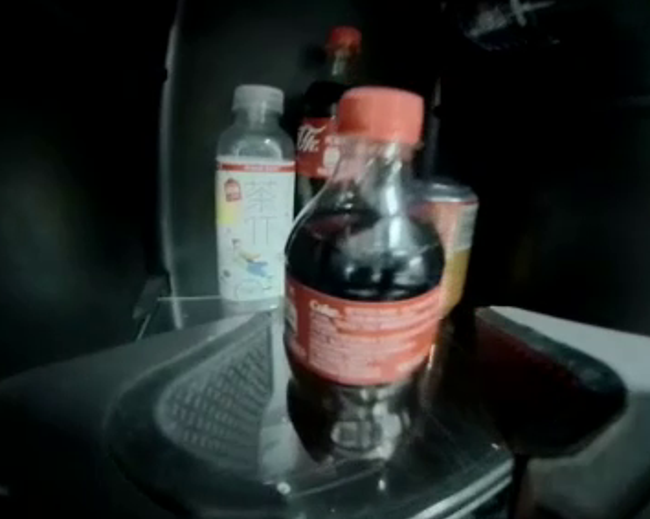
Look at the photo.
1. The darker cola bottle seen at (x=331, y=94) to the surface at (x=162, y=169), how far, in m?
approx. 0.163 m
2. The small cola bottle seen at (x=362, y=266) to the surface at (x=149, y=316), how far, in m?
approx. 0.227 m
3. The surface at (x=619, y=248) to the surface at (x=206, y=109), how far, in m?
approx. 0.337 m
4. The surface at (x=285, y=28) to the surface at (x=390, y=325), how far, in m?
approx. 0.253 m
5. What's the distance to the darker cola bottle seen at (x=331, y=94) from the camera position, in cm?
approx. 19.8 cm
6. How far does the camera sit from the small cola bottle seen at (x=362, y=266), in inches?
approx. 2.8 in
